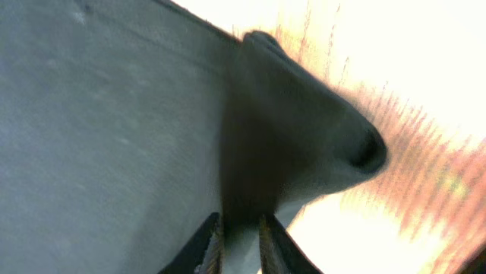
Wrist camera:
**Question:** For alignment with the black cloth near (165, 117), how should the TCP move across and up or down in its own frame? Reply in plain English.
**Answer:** Shift 4.1 cm left and 2.4 cm up.

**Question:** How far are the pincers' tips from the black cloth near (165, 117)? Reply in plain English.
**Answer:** 7.3 cm from the fingertips.

